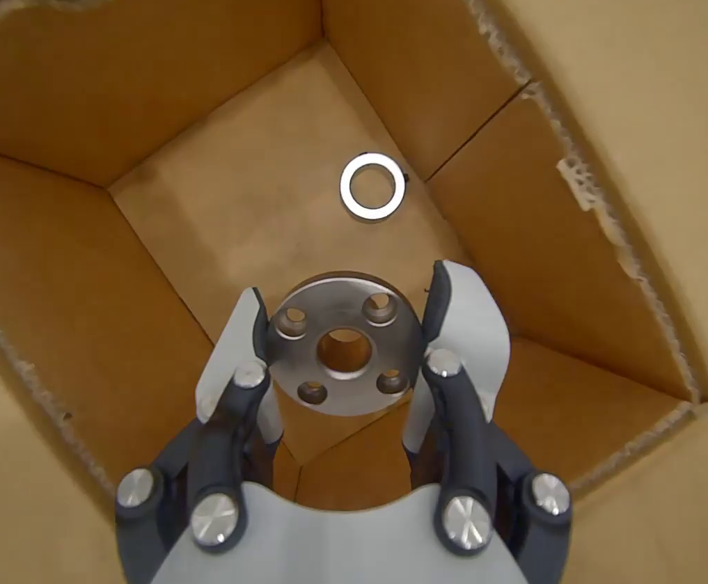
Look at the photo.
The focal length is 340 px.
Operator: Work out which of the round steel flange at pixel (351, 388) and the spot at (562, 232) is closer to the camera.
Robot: The round steel flange at pixel (351, 388).
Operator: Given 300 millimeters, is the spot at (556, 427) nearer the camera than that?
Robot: Yep.
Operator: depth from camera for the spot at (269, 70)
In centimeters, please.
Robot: 25.8 centimeters.
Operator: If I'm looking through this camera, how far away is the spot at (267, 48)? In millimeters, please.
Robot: 235 millimeters.
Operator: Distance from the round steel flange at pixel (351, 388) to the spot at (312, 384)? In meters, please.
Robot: 0.015 meters.
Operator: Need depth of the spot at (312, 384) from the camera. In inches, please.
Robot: 4.9 inches.
